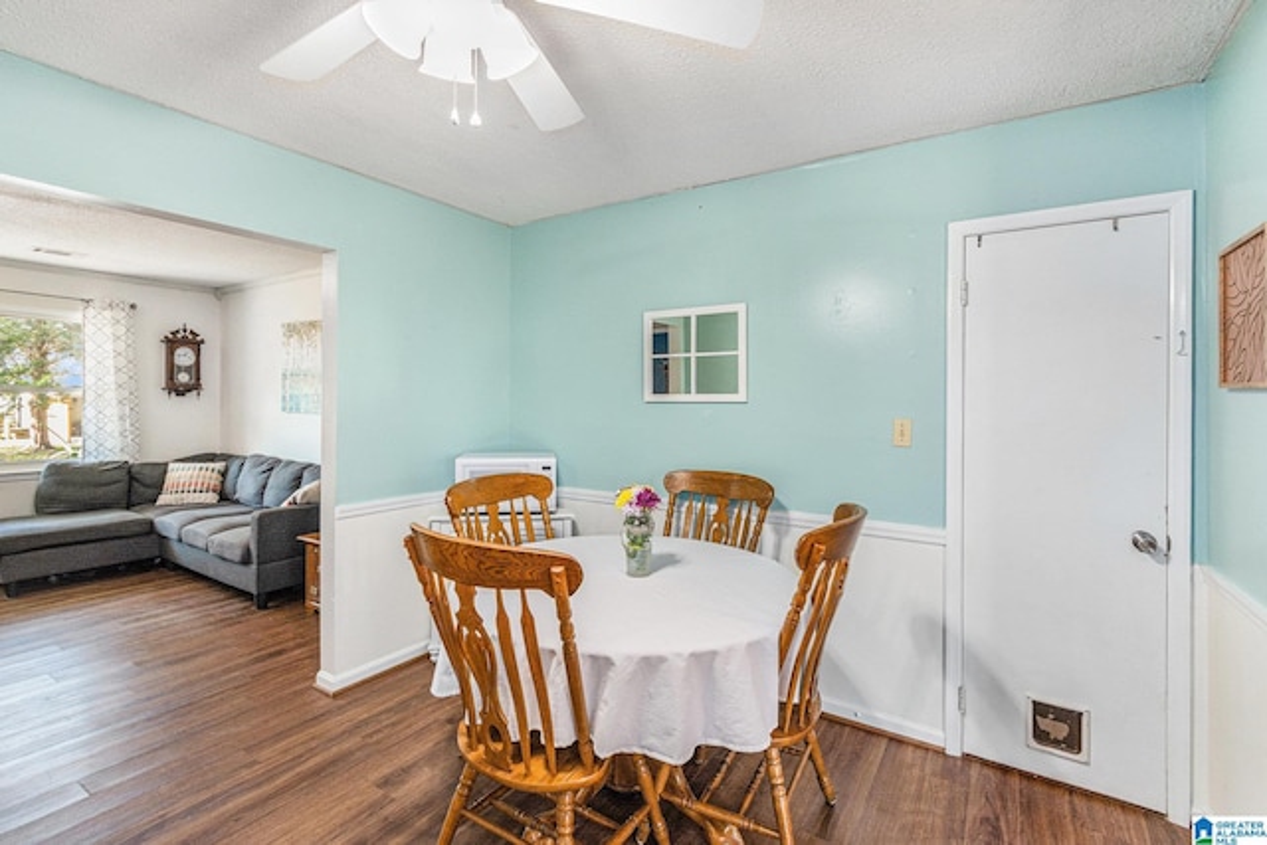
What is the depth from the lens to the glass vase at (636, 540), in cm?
186.1
